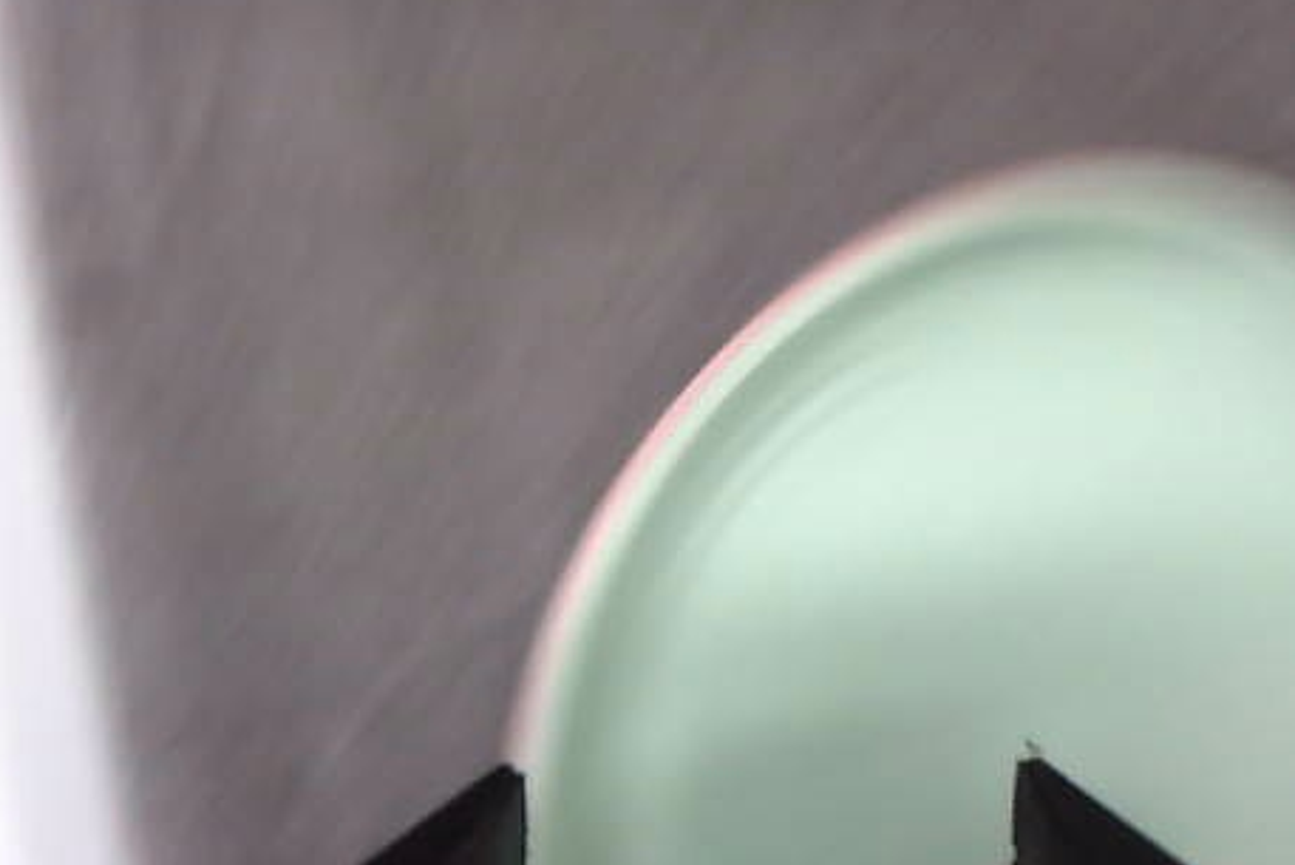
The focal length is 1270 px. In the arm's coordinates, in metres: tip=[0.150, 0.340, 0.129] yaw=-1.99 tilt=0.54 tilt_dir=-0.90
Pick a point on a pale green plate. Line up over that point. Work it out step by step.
Pale green plate: pixel (1120, 463)
Where the gripper would land: (610, 725)
Offset right in the picture ≈ 0.098 m
Offset up in the picture ≈ 0.050 m
Picture right, in the arm's axes = (cos(yaw), sin(yaw)) = (cos(-1.99), sin(-1.99)) = (-0.407, -0.913)
Picture up, in the arm's axes = (-sin(yaw), cos(yaw)) = (0.913, -0.407)
Move = offset right × picture right + offset up × picture up = 0.098 × (-0.407, -0.913) + 0.050 × (0.913, -0.407) = (0.006, -0.110) m
New position = tip + move = (0.150, 0.340) + (0.006, -0.110) = (0.156, 0.230) m
Length of the move = √(0.006² + (-0.110)²) = 0.110 m
Lined up already (within 0.02 m)? 0.110 ≥ 0.02, so no
